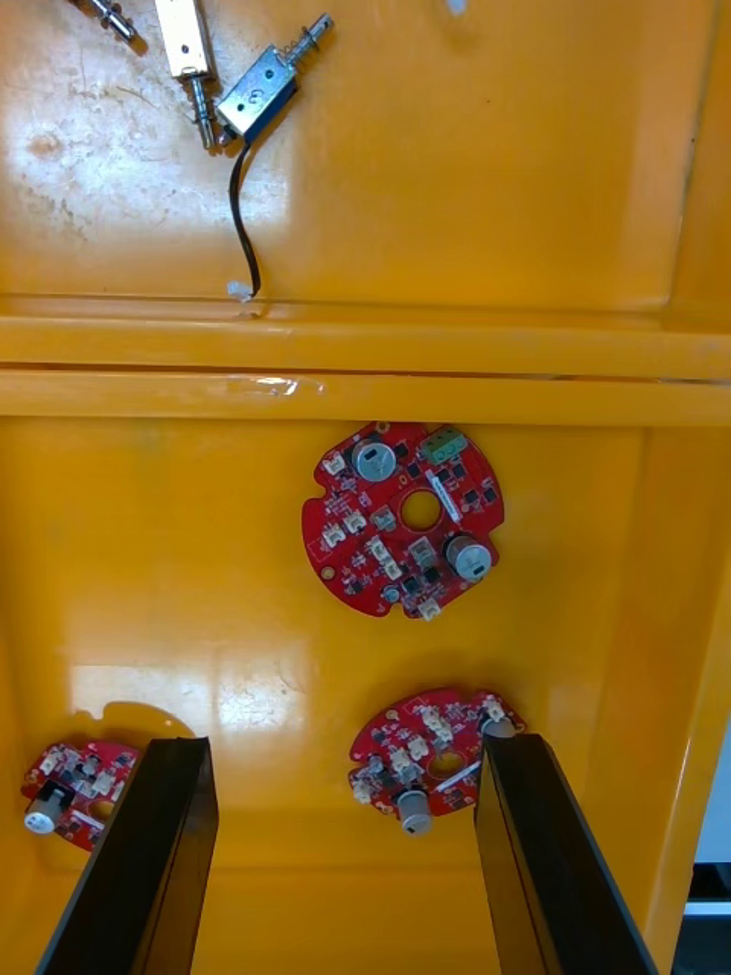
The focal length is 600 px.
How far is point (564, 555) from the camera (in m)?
0.28
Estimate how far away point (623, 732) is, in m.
0.29
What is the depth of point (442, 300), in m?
0.25
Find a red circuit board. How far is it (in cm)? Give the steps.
Position in the image: (361, 543)
Edges: (303, 513), (496, 526)
Span in the image = sqrt((496 - 303)^2 + (526 - 513)^2) = 193 px
Actual span ≈ 8.8 cm
Distance = focal length * actual span / span in the image = 600 * 8.8 / 193 = 27.4 cm
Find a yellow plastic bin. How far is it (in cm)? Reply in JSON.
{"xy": [510, 229], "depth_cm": 24.2}
